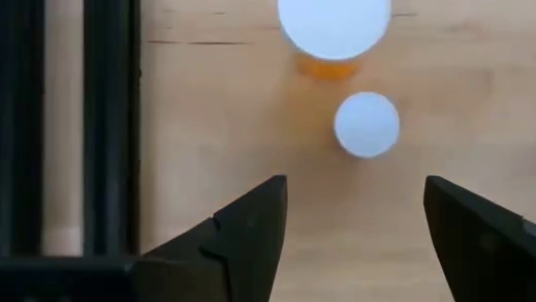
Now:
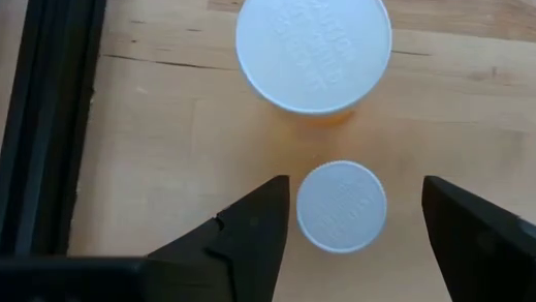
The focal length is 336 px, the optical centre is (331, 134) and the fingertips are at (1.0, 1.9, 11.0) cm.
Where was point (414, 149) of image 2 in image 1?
[410, 91]
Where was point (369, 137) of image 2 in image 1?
[372, 86]
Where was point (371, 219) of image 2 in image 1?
[389, 131]
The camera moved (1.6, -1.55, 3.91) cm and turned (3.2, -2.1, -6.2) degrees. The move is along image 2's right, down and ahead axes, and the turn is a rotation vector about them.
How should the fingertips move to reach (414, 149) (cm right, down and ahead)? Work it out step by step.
In image 1: (410, 91)
Lens distortion: small
Corrected for the turn = (410, 91) rotated by (-3.2, 2.1, 6.2) degrees = (426, 119)
Shift in y = 119 − 149 = -30 px
Pixels from centre = 119 − 134 = -15 px
Depth = (focal length × move down − pixels from centre × move ahead) ÷ shift = (336 × (-1.55) − (-15) × 3.91) ÷ (-30) = (-520.8 − (-58.65)) ÷ (-30) = -462.15 ÷ (-30) = 15.4 cm
Right of the camera = (x − centre x) × depth ÷ focal length = (414 − 331) × 15.4 ÷ 336 = 3.8 cm
Down from the camera = (y − centre y) × depth ÷ focal length = (149 − 134) × 15.4 ÷ 336 = 0.7 cm
Offset = (right, down, depth) − fingertips = (3.8, 0.7, 15.4) − (1.0, 1.9, 11.0) = (2.8, -1.2, 4.4) cm
Between the fingers? no
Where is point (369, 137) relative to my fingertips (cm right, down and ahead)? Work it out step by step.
In image 1: (372, 86)
Lens distortion: small
Corrected for the turn = (372, 86) rotated by (-3.2, 2.1, 6.2) degrees = (388, 110)
Shift in y = 110 − 137 = -27 px
Pixels from centre = 110 − 134 = -24 px
Depth = (focal length × move down − pixels from centre × move ahead) ÷ shift = (336 × (-1.55) − (-24) × 3.91) ÷ (-27) = (-520.8 − (-93.84)) ÷ (-27) = -426.96 ÷ (-27) = 15.8 cm
Right of the camera = (x − centre x) × depth ÷ focal length = (369 − 331) × 15.8 ÷ 336 = 1.8 cm
Down from the camera = (y − centre y) × depth ÷ focal length = (137 − 134) × 15.8 ÷ 336 = 0.1 cm
Offset = (right, down, depth) − fingertips = (1.8, 0.1, 15.8) − (1.0, 1.9, 11.0) = (0.8, -1.8, 4.8) cm
Between the fingers? no
